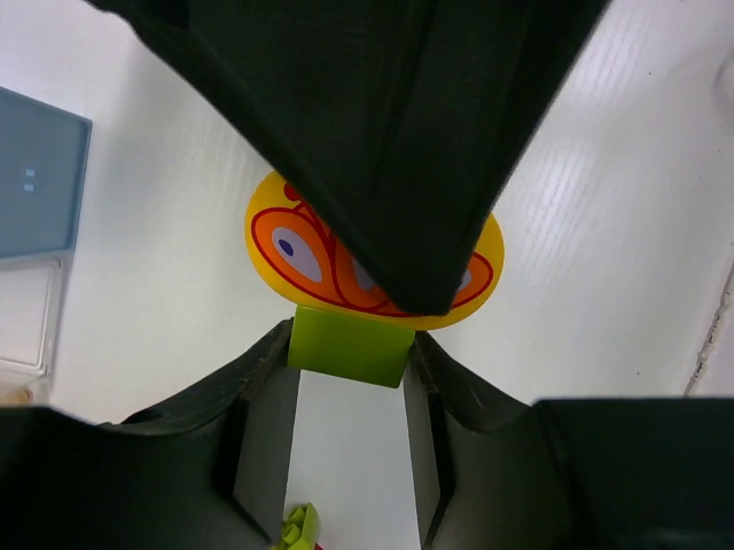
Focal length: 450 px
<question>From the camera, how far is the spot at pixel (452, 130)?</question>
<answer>I'd estimate 7.7cm.</answer>
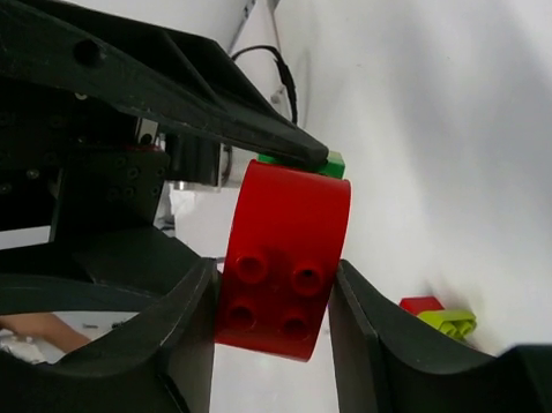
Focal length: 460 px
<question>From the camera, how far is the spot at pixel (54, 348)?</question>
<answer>I'd estimate 105.1cm.</answer>
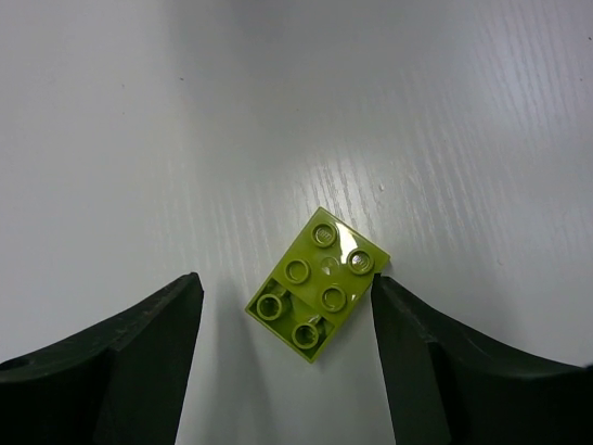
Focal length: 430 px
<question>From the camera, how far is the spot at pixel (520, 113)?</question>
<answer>I'd estimate 16.1cm.</answer>
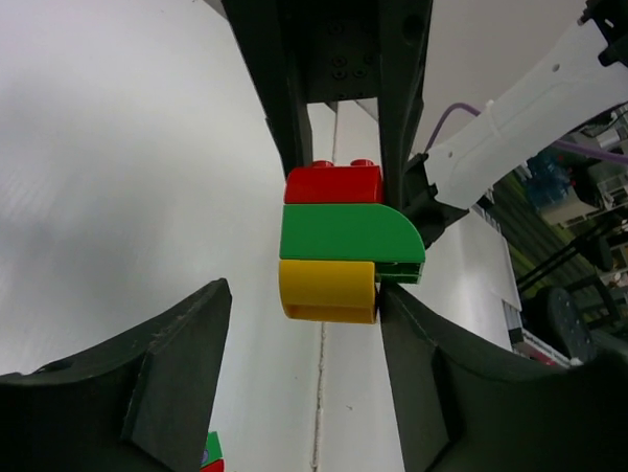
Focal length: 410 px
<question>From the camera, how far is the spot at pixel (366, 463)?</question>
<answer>I'd estimate 42.7cm.</answer>
